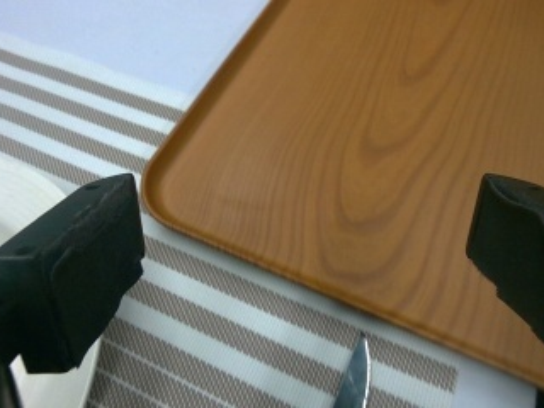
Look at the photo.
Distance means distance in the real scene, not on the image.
direct distance the spot at pixel (279, 364)–the spot at pixel (490, 252):
12.1 cm
direct distance the spot at pixel (179, 379)–the spot at pixel (218, 366):
1.9 cm
direct distance the spot at pixel (242, 293)–the spot at pixel (70, 126):
17.2 cm
the spot at pixel (70, 126) to the spot at pixel (330, 391) depth separation:
8.9 cm
sensor-to-spot at pixel (179, 379) distance:
17.5 cm
